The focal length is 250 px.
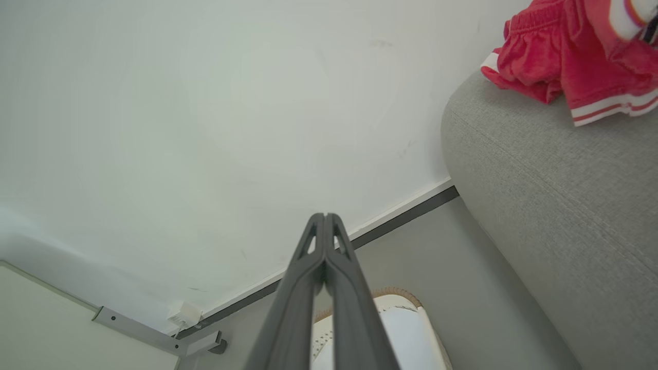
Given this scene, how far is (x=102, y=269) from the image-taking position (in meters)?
0.814

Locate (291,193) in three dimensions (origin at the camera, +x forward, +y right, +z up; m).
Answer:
(0.655, -0.095, 0.031)

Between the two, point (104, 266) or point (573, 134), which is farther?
point (104, 266)

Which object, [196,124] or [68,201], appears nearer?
[196,124]

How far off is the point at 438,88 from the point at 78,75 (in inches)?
28.33

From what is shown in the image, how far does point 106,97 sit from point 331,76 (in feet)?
1.519

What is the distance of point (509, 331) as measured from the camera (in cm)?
41.5

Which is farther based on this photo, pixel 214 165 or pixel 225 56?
pixel 214 165

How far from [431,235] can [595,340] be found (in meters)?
0.464

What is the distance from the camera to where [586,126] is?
0.643ft

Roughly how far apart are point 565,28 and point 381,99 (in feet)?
1.139

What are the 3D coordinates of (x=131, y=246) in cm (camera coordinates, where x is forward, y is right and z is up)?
(75.4, -59.7, -12.6)

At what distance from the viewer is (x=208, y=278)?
0.848 m

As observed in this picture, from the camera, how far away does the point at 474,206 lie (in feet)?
1.256

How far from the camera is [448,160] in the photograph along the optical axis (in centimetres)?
41.5

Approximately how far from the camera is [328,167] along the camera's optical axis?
0.612m

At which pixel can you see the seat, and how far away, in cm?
[540,196], 21.9 cm

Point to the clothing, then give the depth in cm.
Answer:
(560, 67), 20.0 cm

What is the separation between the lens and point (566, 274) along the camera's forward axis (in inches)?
7.78
